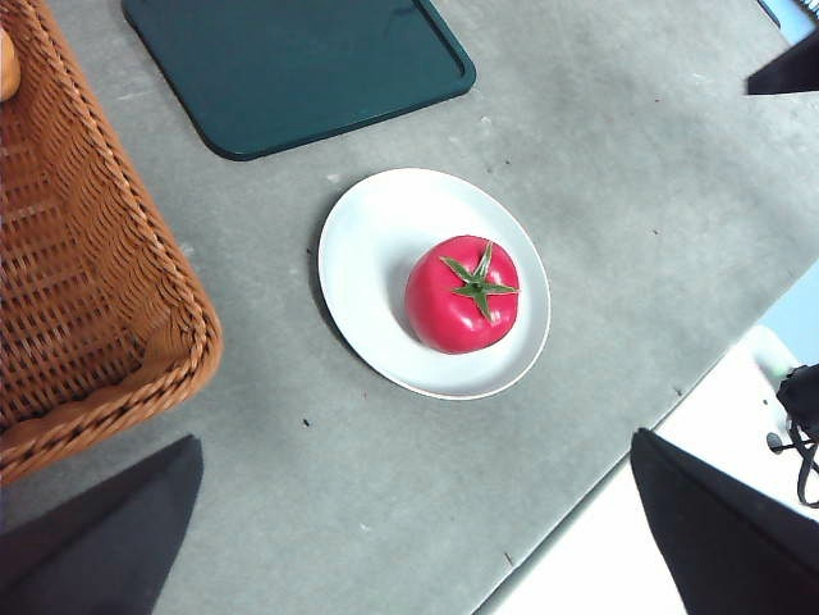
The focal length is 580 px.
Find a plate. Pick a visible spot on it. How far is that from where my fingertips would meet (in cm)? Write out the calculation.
Where the fingertips would meet: at (423, 447), depth ≈ 12.3 cm
Plate: at (365, 256), depth ≈ 43.0 cm
Forward = object depth − fingertip depth = 43.0 − 12.3 = 30.7 cm
Right of the fingertips ≈ -4.1 cm
Down from the fingertips ≈ -6.8 cm
Distance = √(forward² + right² + down²) = √(30.7² + (-4.1)² + (-6.8)²) = 31.7 cm
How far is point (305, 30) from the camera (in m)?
0.494
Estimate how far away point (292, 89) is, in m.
0.463
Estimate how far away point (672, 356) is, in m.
0.515
